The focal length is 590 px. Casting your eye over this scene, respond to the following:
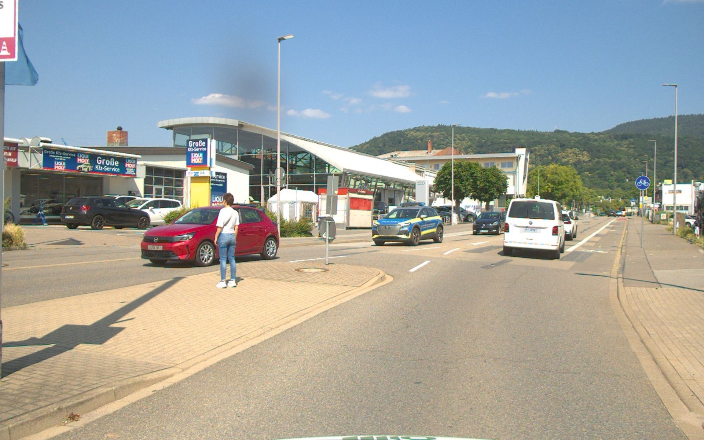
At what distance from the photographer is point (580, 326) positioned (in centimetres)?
820

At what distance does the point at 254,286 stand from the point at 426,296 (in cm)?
319

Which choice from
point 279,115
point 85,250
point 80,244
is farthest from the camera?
point 279,115

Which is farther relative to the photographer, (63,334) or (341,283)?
(341,283)

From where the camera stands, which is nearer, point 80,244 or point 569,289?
point 569,289

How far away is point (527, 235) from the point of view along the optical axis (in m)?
19.7

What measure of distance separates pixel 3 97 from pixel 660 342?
7.45 metres

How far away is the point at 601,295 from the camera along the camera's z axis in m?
11.2

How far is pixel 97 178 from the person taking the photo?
3822cm

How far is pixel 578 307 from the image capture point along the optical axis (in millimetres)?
9922

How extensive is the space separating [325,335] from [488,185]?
67.7 m

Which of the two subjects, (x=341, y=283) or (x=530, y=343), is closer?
(x=530, y=343)

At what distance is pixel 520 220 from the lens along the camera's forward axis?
781 inches

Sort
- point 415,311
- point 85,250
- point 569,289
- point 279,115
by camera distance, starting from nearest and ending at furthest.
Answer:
point 415,311 < point 569,289 < point 85,250 < point 279,115

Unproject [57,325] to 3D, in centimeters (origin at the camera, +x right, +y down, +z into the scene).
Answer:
(-388, 134, 763)

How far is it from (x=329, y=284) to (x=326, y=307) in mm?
2384

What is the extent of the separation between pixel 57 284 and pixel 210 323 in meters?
4.89

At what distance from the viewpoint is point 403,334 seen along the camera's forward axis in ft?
24.6

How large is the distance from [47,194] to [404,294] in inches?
1468

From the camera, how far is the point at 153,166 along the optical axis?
39.2m

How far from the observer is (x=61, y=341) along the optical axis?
6.81 meters

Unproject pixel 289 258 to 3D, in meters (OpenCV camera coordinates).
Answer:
(-1.95, 1.14, 16.81)

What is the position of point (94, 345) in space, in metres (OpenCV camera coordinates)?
(-2.96, 1.38, 6.64)
